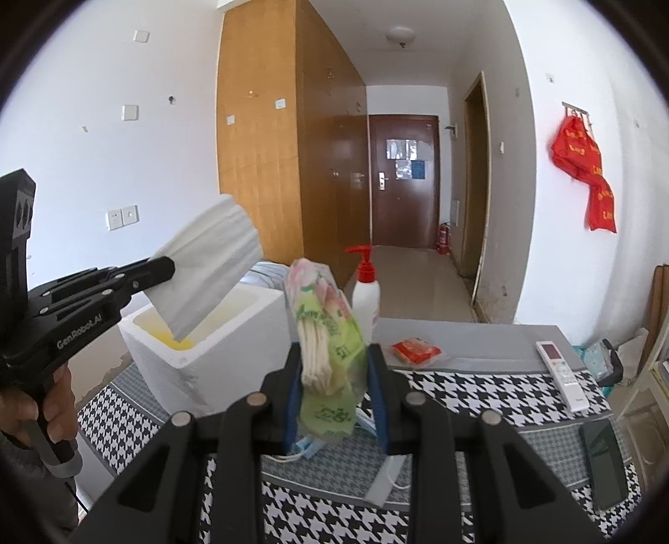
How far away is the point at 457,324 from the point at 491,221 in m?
1.56

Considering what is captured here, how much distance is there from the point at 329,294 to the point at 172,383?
0.21 meters

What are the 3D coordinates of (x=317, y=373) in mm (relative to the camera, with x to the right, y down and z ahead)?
(-7, 33, 93)

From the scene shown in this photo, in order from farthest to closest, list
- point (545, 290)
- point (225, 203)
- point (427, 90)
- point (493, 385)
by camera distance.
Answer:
point (427, 90), point (545, 290), point (493, 385), point (225, 203)

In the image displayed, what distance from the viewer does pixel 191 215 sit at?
1.30 m

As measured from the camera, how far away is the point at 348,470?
0.796 ft

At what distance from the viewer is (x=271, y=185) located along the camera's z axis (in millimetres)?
1399

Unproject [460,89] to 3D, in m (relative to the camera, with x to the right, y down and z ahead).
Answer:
(1.421, -2.211, 2.003)

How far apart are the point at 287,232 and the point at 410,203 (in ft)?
8.61

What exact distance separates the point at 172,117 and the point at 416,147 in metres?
3.20

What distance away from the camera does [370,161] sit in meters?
3.45

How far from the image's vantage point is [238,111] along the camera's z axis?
49.03 inches

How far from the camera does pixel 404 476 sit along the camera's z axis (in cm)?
22.6

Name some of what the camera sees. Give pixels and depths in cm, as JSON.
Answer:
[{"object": "foam box", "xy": [217, 347], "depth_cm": 22.3}, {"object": "white folded cloth", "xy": [208, 263], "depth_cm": 19.3}, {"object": "flowered tissue pack", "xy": [328, 334], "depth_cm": 10.3}]

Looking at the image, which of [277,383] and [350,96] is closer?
[277,383]

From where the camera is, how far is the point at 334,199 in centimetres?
200.8

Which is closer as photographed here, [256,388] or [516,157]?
[256,388]

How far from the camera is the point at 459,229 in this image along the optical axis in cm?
276.0
